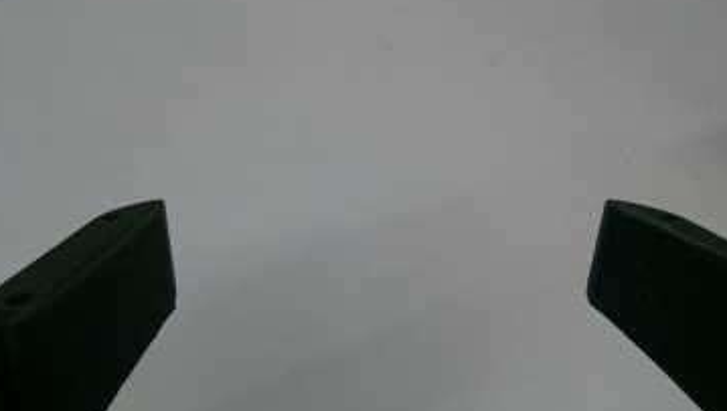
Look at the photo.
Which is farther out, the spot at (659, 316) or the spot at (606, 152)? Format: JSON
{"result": "spot at (606, 152)"}
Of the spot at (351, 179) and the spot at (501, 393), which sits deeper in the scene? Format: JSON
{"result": "spot at (351, 179)"}
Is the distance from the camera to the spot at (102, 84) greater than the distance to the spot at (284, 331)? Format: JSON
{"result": true}
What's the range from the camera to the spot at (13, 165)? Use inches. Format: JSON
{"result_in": 8.8}
